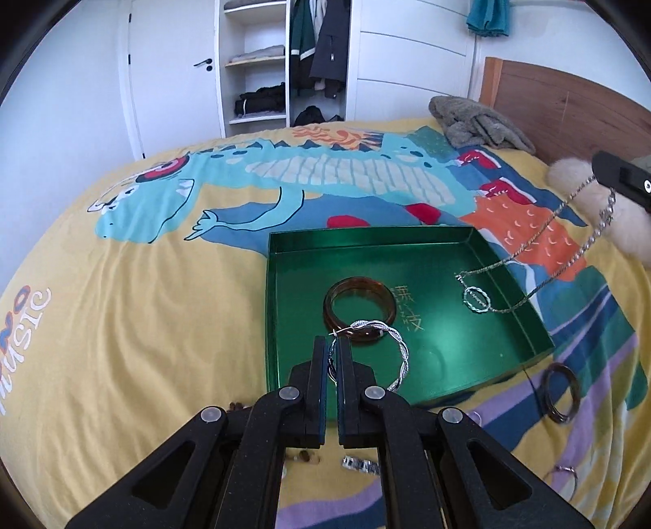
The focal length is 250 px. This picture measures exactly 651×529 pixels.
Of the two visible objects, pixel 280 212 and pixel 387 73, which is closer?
pixel 280 212

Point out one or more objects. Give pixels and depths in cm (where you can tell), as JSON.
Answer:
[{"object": "twisted silver hoop", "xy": [404, 354]}, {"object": "green tray", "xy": [281, 326], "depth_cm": 24.4}, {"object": "small ring", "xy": [566, 469]}, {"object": "bed", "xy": [143, 326], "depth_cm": 22.8}, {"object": "brown bangle", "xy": [360, 309]}]

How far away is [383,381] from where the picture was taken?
0.682ft

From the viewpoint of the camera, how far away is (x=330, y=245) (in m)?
0.322

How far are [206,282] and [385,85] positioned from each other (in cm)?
138.1

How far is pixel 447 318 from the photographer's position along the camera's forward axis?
0.257 metres

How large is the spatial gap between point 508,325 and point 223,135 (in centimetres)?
151.4

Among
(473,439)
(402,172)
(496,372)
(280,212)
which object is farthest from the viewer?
(402,172)

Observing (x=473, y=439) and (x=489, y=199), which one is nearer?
(x=473, y=439)

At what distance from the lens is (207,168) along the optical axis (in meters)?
0.541

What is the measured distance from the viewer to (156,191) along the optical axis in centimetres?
46.7

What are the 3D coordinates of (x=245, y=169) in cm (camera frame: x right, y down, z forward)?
(-19.7, -25.0, 51.9)

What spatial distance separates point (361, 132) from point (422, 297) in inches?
29.37

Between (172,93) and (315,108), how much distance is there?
4.042ft

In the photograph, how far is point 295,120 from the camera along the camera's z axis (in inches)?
52.35

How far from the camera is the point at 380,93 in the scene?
1084mm

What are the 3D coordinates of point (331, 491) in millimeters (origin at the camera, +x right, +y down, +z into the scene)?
(0, 165, 141)

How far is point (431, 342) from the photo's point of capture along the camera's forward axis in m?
0.237
